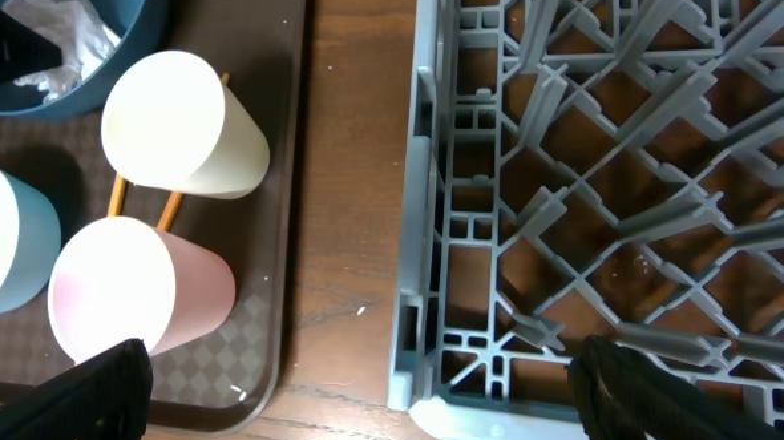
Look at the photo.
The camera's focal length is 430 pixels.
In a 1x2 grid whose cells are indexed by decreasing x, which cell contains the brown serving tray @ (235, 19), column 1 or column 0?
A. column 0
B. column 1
B
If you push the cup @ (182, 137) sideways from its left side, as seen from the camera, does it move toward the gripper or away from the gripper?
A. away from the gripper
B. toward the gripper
B
